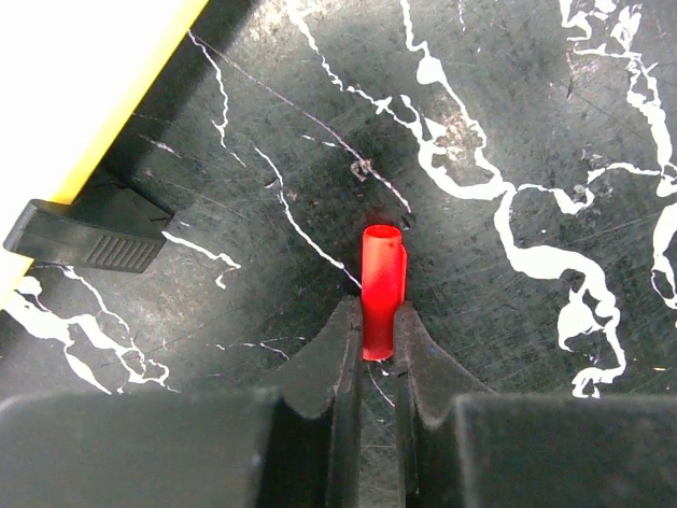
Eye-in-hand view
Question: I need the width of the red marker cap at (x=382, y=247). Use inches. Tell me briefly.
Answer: I'd put it at 0.5 inches.

